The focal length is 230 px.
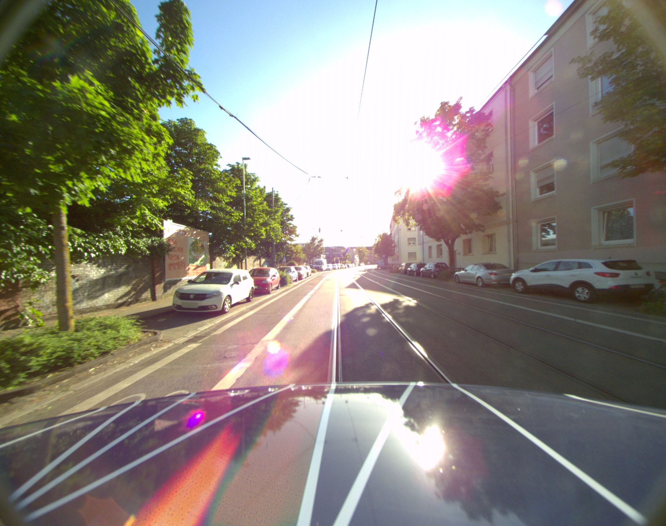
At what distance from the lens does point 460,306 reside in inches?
349

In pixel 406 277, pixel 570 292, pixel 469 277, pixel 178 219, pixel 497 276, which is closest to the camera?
pixel 570 292

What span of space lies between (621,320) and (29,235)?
15872 millimetres

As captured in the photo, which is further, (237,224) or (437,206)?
(437,206)

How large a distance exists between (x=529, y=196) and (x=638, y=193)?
5.59 meters

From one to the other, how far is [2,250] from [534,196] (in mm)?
22206

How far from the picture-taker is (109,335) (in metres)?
4.74

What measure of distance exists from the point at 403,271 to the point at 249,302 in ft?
79.5

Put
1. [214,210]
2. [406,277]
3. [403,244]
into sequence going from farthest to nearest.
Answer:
[403,244] → [406,277] → [214,210]

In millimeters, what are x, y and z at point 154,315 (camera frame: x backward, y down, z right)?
(-7890, 1674, -6057)

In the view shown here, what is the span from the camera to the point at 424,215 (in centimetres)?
1991

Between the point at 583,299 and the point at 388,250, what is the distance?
43031 mm

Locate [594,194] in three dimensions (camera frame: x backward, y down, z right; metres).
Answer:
(-11.08, -3.39, 12.35)

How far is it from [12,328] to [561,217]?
21571mm

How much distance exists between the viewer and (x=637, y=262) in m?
9.52

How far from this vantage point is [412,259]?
5121 cm

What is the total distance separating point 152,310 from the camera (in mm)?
8570

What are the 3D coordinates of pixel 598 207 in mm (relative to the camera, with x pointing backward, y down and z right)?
(-10931, -2716, 12352)

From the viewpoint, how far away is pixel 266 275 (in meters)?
13.9

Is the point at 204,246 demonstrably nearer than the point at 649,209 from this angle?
No

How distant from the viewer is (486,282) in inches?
529

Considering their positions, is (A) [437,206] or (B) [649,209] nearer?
(B) [649,209]

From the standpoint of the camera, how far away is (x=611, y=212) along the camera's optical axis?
10.6 metres
